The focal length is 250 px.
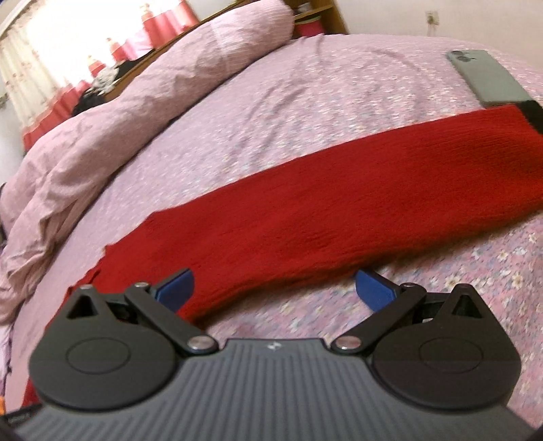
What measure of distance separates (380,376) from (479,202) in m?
0.15

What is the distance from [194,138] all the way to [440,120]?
0.42 metres

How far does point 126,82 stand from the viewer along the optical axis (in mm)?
1752

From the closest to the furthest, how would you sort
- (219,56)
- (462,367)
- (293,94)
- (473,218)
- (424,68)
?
(462,367)
(473,218)
(424,68)
(293,94)
(219,56)

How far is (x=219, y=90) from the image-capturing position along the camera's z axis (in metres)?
0.60

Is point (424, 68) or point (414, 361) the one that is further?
point (424, 68)

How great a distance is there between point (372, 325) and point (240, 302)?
133 mm

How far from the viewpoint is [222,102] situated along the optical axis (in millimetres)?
524

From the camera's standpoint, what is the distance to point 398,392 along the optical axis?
37mm

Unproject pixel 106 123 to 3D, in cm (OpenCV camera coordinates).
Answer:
(-46.0, -23.9, 54.7)

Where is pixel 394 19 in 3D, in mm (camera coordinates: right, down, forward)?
(741, -1199, 1105)

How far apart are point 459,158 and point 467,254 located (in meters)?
0.07

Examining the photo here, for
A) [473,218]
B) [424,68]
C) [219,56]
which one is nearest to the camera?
[473,218]

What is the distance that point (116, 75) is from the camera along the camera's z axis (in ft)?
5.85

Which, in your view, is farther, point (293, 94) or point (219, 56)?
point (219, 56)

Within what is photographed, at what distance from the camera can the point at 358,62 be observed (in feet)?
1.06

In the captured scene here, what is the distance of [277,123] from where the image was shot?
313 millimetres

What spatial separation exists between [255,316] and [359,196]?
4.50 inches

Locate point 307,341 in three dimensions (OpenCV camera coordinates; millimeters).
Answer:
(8, 33, 57)

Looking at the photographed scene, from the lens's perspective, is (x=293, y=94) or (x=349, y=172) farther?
(x=293, y=94)

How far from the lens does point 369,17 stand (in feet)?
4.09

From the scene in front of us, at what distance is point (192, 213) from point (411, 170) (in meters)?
0.22

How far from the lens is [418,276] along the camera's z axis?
132 mm
